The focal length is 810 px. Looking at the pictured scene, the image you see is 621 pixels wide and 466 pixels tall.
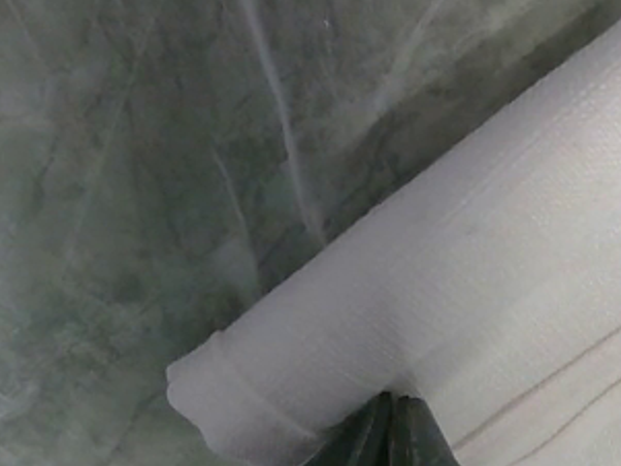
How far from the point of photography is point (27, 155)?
4.47 inches

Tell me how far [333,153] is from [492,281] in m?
0.036

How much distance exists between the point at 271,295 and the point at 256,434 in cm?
2.6

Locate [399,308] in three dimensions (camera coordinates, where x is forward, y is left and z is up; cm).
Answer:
(13.3, -1.5, -1.3)

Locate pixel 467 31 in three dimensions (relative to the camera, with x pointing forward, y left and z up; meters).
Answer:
(0.120, -0.023, 0.030)

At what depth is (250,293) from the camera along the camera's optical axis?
13.3cm

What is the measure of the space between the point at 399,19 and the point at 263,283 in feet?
0.151

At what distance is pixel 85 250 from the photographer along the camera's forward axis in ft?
0.400

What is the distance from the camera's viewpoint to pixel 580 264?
0.139 metres

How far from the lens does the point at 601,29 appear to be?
0.126 metres

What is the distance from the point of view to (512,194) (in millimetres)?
127

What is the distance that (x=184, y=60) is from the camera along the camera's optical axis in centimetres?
11.2

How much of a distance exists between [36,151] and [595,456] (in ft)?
0.419

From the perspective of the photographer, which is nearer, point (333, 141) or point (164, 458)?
point (333, 141)

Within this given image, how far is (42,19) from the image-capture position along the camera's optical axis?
106 mm

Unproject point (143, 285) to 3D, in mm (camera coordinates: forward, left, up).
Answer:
(127, 25, -8)

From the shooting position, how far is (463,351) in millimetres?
143
